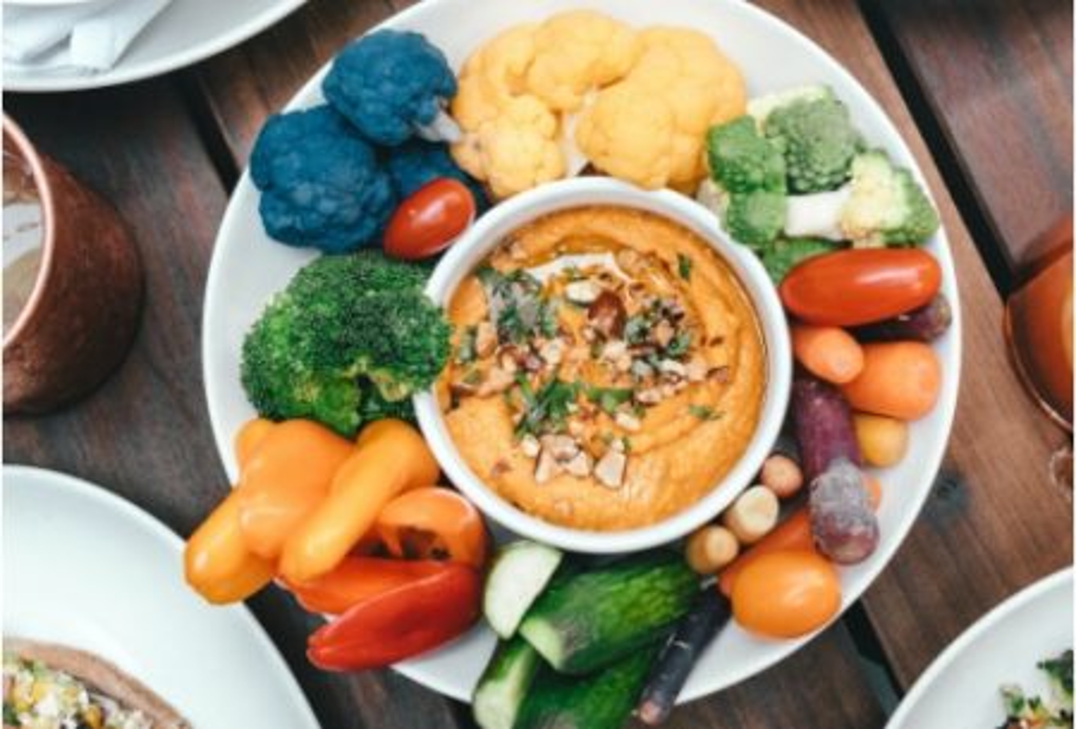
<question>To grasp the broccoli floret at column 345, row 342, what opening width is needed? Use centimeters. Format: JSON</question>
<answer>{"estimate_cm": 7}</answer>
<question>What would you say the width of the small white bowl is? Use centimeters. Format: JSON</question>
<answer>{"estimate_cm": 12}</answer>
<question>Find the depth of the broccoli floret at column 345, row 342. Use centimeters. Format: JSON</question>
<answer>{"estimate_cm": 75}</answer>
